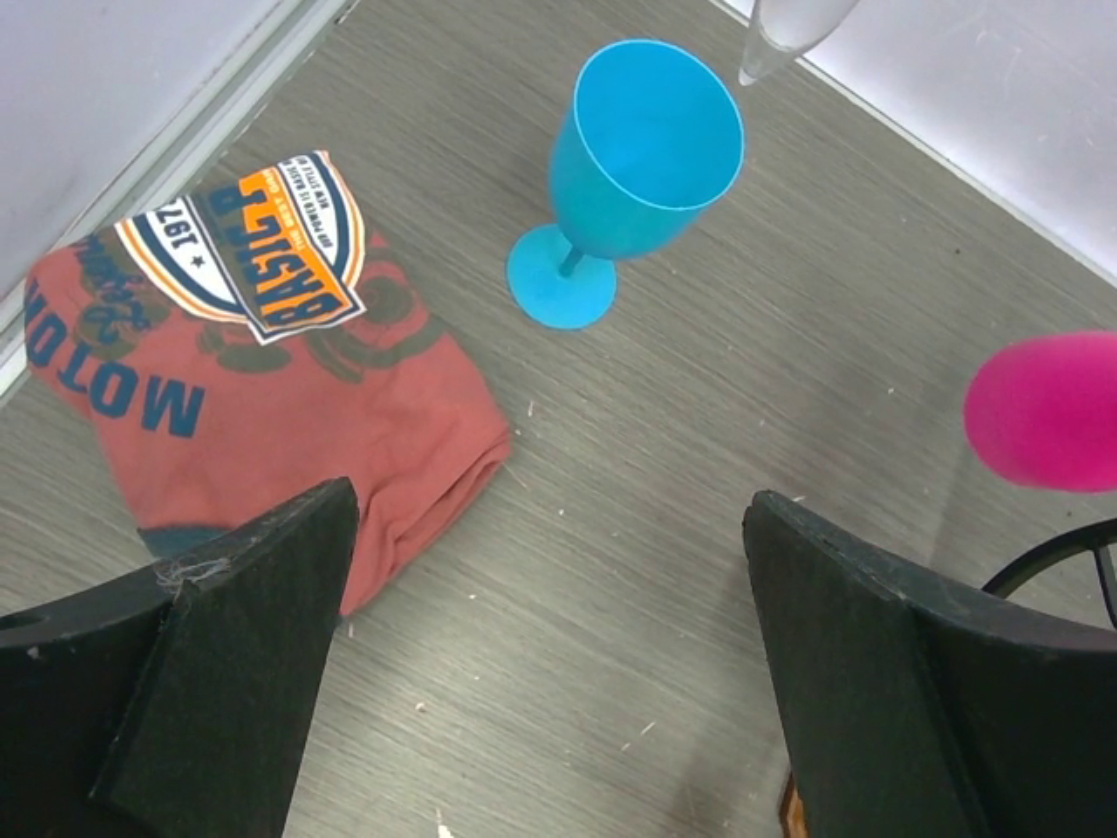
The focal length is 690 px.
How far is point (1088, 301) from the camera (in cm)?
56.8
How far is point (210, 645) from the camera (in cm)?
8.7
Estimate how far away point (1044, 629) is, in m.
0.075
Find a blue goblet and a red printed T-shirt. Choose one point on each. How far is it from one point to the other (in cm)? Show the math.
Blue goblet: at (650, 147), depth ~ 36.2 cm
Red printed T-shirt: at (250, 353), depth ~ 35.0 cm
Gap in the image plane ~ 23.5 cm
Depth gap = 36.2 - 35.0 = 1.2 cm
Total distance = sqrt(gap in the image plane**2 + depth gap**2) = sqrt(23.5**2 + 1.2**2) = 23.5 cm
